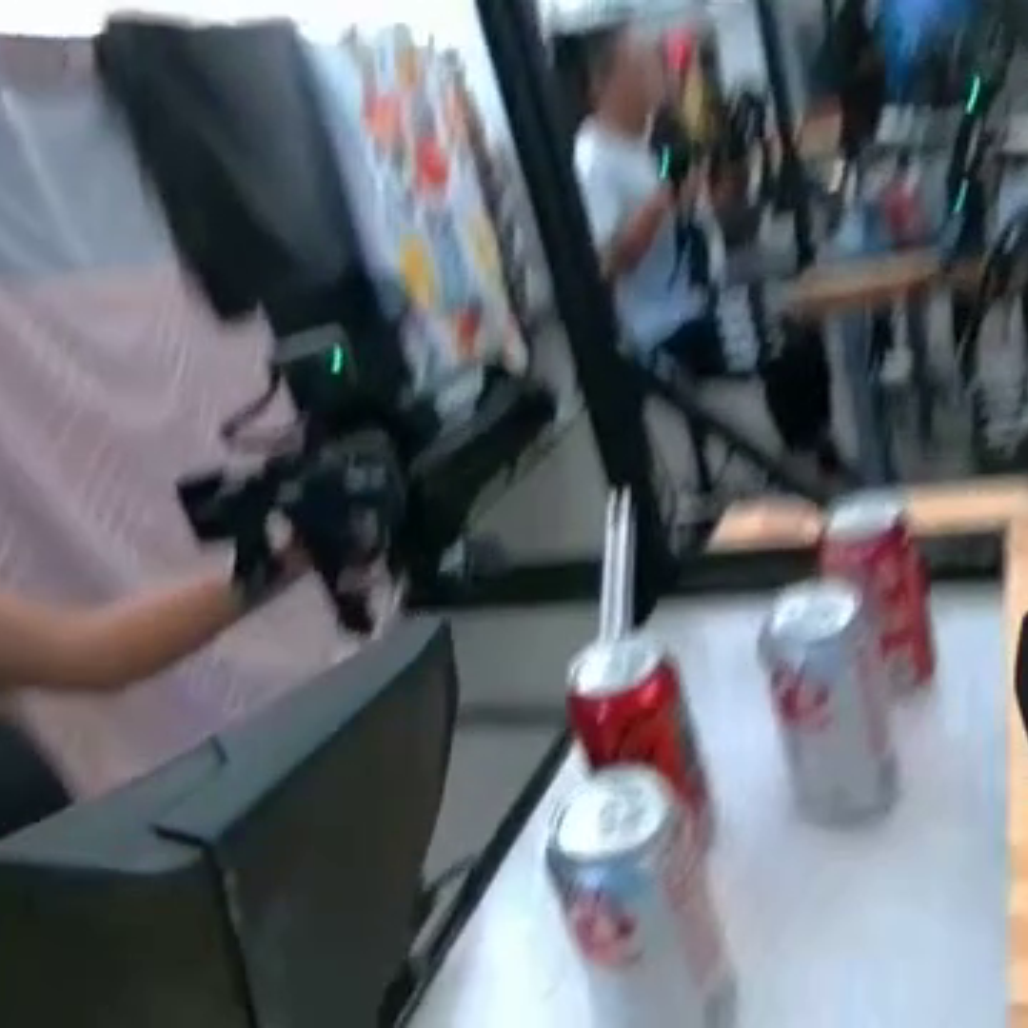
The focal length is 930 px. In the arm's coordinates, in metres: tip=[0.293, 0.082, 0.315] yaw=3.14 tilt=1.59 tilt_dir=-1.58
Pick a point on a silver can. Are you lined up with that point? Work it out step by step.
Silver can: pixel (629, 872)
Going straight down, the gripper lands: below the picture
Offset right in the picture ≈ -0.068 m
Offset up in the picture ≈ 0.215 m
Picture right, in the arm's axes = (cos(yaw), sin(yaw)) = (cos(3.14), sin(3.14)) = (-1.000, 0.002)
Picture up, in the arm's axes = (-sin(yaw), cos(yaw)) = (-0.002, -1.000)
Move = offset right × picture right + offset up × picture up = -0.068 × (-1.000, 0.002) + 0.215 × (-0.002, -1.000) = (0.068, -0.215) m
Target = tip + move = (0.293, 0.082) + (0.068, -0.215) = (0.361, -0.133) m
Distance to move = √(0.068² + (-0.215)²) = 0.225 m
Lined up (within 0.02 m)? 0.225 ≥ 0.02, so no
